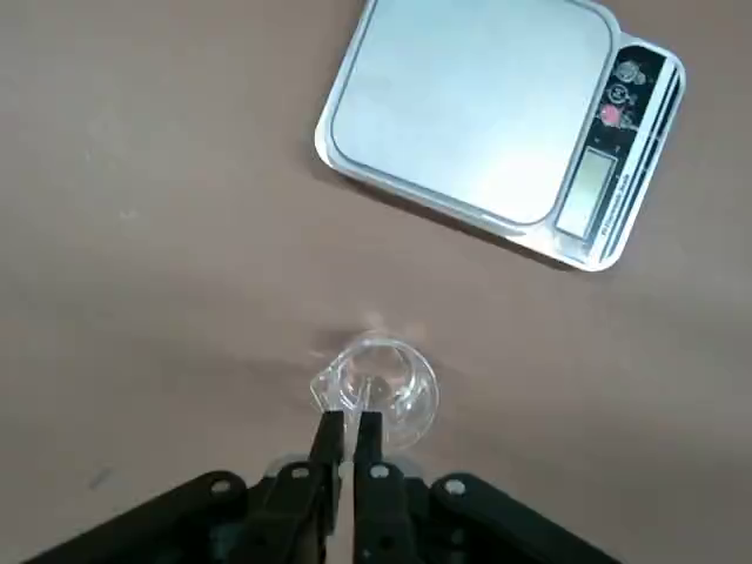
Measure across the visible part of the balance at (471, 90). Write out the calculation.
Physical size ≈ 20.0 cm
Edge pixels: (351, 42), (654, 163)
Size in pixels = sqrt((654 - 351)^2 + (163 - 42)^2) = 326 px
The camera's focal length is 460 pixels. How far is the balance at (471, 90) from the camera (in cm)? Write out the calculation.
Distance = focal length * physical size / size in pixels = 460 * 20.0 / 326 = 28.2 cm
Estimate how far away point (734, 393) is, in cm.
30.7
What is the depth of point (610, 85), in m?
0.28
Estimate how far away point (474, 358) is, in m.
0.30
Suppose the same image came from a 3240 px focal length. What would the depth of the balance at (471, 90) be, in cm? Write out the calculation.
Distance = focal length * physical size / size in pixels = 3240 * 20.0 / 326 = 198.8 cm
